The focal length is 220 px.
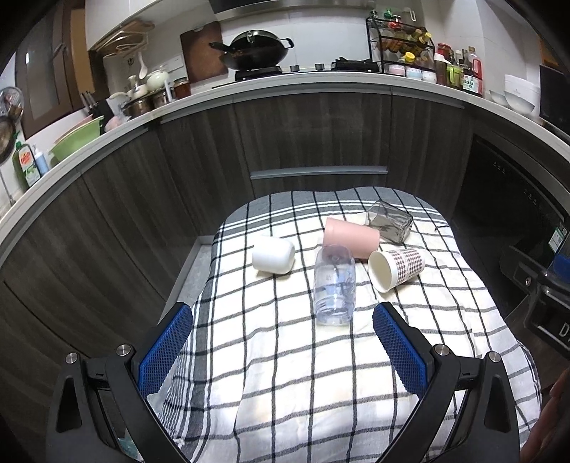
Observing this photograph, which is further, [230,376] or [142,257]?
[142,257]

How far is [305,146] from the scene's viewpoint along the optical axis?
31.44 inches

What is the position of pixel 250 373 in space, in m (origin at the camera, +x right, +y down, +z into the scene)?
(-0.046, 0.193, 0.278)

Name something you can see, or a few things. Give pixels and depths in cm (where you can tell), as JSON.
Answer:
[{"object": "pink cup", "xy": [351, 237], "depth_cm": 38.4}, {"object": "checked paper cup", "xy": [395, 269], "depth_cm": 31.6}, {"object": "grey glass cup", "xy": [390, 221]}, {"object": "wok", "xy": [255, 50]}, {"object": "clear plastic cup", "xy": [335, 285]}, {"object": "white counter", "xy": [321, 80], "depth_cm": 59.4}]

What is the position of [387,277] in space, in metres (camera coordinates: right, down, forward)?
(0.176, 0.061, 0.336)

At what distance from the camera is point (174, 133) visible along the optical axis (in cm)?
77.8

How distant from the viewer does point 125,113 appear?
37.80 inches

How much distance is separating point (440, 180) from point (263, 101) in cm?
84.6

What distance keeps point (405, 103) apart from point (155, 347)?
3.071ft

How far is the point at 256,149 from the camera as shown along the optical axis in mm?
824

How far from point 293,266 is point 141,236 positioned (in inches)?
25.72

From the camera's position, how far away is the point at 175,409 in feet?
0.760

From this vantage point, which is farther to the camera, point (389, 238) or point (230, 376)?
point (389, 238)

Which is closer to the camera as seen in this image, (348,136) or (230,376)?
(230,376)

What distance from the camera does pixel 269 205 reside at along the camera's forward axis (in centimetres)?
60.2

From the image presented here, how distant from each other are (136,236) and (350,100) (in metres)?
0.945

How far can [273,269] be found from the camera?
15.47 inches

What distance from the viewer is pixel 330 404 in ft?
0.758
